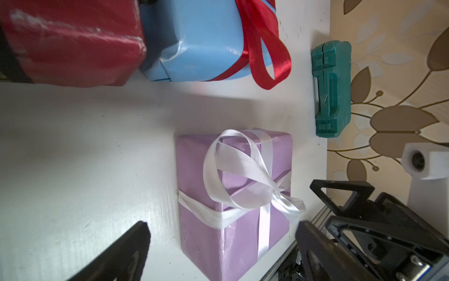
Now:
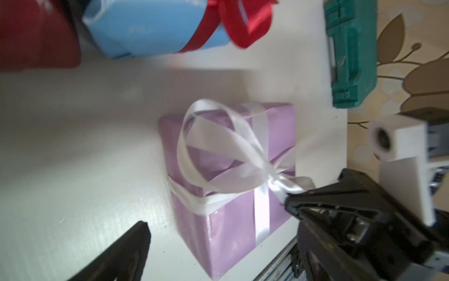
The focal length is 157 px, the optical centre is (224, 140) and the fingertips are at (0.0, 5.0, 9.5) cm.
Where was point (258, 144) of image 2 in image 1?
[265, 166]
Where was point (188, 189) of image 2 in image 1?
[205, 204]
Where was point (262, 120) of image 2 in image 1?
[268, 146]
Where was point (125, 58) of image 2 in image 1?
[160, 81]
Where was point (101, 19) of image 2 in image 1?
[173, 59]
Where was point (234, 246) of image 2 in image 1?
[241, 260]
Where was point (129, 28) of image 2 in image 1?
[185, 65]
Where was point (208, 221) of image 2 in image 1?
[223, 235]
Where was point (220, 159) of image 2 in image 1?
[237, 178]
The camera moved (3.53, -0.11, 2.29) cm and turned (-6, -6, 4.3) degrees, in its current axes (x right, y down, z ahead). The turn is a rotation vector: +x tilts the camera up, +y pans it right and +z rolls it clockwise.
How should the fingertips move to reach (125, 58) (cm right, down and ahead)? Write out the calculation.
Match in image 1: (160, 81)
Lens distortion: small
Corrected for the turn = (160, 81) rotated by (6, 6, -4.3) degrees = (171, 69)
Shift in x = 171 - 125 = 46 px
Pixels from centre = 171 - 224 = -53 px
Depth = (focal length * move right - pixels from centre * move ahead) / shift = (157 * 3.53 - (-53) * 2.29) / 46 = (554.21 - (-121.37)) / 46 = 675.58 / 46 = 14.7 cm
Right of the camera ~ -9.3 cm
Down from the camera ~ -7.2 cm
Offset = (right, down, depth) - fingertips = (-9.3, -7.2, 14.7) - (0.0, 5.0, 9.5) = (-9.3, -12.2, 5.2) cm
Between the fingers? no
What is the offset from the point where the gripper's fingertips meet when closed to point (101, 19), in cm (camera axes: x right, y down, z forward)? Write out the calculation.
Match in image 1: (173, 59)
Lens distortion: small
Corrected for the turn = (173, 59) rotated by (6, 6, -4.3) degrees = (182, 44)
Shift in x = 182 - 101 = 81 px
Pixels from centre = 182 - 224 = -42 px
Depth = (focal length * move right - pixels from centre * move ahead) / shift = (157 * 3.53 - (-42) * 2.29) / 81 = (554.21 - (-96.18)) / 81 = 650.39 / 81 = 8.0 cm
Right of the camera ~ -6.3 cm
Down from the camera ~ -5.8 cm
Offset = (right, down, depth) - fingertips = (-6.3, -5.8, 8.0) - (0.0, 5.0, 9.5) = (-6.3, -10.8, -1.5) cm
Between the fingers? no
